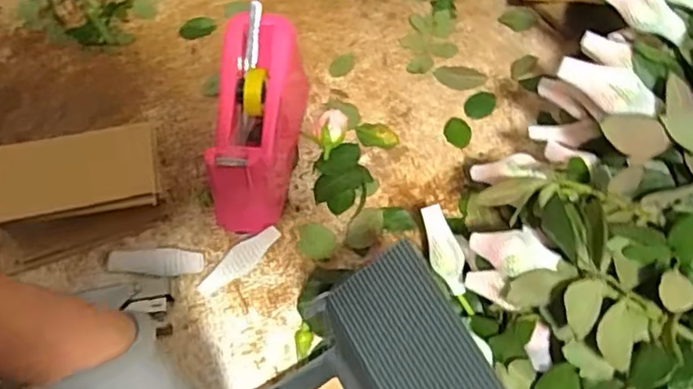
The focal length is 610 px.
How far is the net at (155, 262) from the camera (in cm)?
58.1
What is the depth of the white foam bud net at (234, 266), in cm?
58.4
